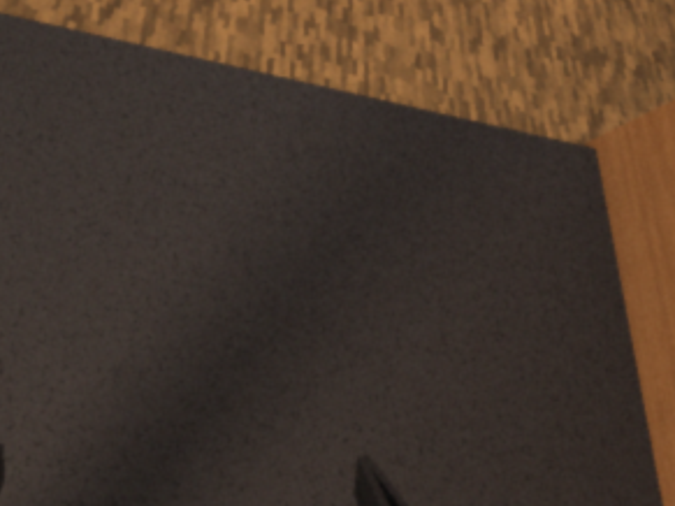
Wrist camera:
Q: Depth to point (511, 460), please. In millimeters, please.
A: I'd say 538 millimeters.
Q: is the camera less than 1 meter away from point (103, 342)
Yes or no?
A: yes
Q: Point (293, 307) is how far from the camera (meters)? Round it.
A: Its depth is about 0.48 meters.
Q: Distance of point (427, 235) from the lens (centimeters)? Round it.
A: 56 centimeters.
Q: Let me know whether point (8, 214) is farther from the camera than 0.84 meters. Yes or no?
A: no
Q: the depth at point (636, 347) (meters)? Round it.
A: The camera is 0.62 meters from point (636, 347).
